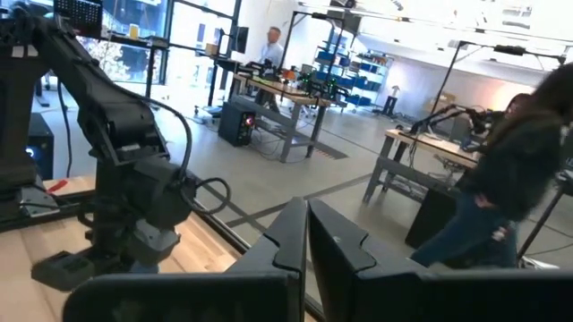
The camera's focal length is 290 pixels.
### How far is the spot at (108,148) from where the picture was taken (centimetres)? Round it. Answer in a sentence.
The depth of the spot at (108,148) is 33cm.

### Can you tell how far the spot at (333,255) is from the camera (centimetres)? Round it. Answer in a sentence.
Measured from the camera, the spot at (333,255) is 8cm away.

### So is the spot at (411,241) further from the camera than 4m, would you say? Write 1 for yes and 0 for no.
0

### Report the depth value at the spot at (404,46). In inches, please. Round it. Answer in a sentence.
The spot at (404,46) has a depth from the camera of 178in.

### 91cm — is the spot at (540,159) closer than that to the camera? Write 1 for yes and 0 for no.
0

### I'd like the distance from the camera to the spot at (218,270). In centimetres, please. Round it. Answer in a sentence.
The spot at (218,270) appears at a camera distance of 63cm.

